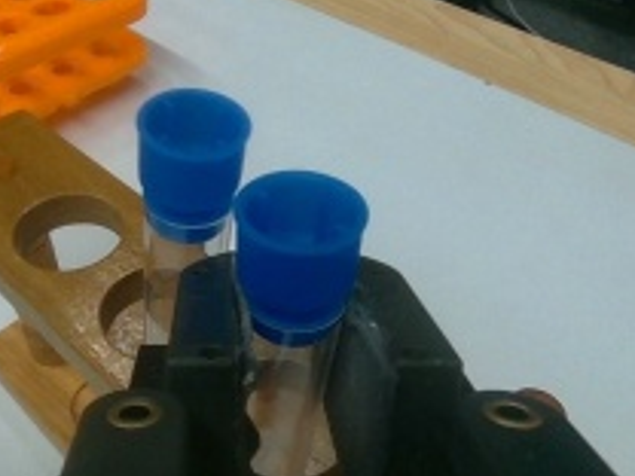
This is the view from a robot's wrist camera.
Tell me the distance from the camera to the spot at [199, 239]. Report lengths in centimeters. 8.5
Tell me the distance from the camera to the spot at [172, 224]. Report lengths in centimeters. 8.5
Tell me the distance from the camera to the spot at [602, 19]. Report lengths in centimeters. 179.7
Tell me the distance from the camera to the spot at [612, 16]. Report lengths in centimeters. 180.8
